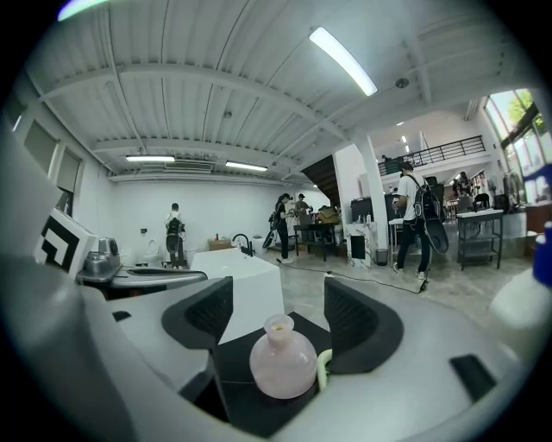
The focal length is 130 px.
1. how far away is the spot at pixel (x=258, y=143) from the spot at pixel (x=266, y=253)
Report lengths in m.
Approx. 3.50 m
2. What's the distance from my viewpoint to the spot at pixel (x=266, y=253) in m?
Approx. 4.53 m
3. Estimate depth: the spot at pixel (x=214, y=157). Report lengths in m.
Approx. 3.45 m
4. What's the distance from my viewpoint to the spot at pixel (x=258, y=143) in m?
Approx. 3.12 m
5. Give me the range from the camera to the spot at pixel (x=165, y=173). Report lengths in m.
Approx. 3.09 m
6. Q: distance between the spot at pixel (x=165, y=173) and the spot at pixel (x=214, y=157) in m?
Approx. 1.61 m
